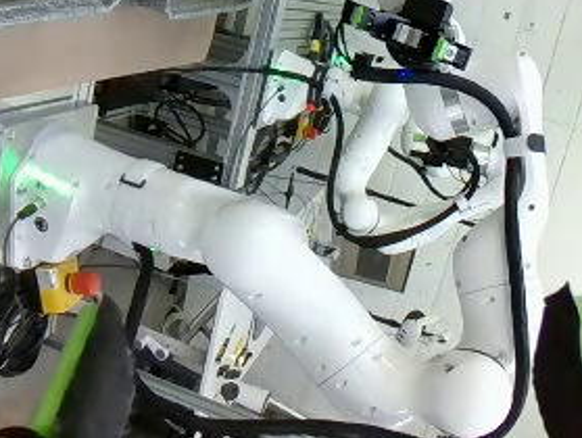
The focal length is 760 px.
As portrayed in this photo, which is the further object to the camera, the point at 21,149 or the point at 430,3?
the point at 21,149

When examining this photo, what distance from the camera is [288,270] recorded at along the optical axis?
0.91 m

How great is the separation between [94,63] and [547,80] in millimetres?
3056

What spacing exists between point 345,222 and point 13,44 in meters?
1.38

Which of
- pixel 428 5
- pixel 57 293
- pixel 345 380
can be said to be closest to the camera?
pixel 428 5

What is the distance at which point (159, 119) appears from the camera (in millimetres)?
2616

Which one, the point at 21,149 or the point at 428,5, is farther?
the point at 21,149

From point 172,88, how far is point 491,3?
5.650 ft

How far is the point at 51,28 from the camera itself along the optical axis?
719 mm

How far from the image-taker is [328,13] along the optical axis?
2.53m

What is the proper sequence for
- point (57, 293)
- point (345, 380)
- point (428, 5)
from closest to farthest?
point (428, 5) < point (345, 380) < point (57, 293)

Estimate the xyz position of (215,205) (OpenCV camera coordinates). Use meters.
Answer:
(-0.095, -0.016, 0.965)

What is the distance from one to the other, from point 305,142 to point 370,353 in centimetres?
163.6

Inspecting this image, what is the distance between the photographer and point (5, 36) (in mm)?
651

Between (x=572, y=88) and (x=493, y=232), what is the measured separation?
278.9 cm

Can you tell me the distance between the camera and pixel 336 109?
80.68 inches

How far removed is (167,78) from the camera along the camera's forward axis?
2597 millimetres

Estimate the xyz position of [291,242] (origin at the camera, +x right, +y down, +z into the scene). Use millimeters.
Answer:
(0, 30, 931)

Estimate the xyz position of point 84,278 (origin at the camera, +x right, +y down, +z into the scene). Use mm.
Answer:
(-311, 95, 1121)

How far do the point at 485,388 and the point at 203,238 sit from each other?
0.39 meters

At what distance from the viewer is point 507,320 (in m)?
0.93

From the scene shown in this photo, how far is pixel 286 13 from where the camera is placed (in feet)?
6.77
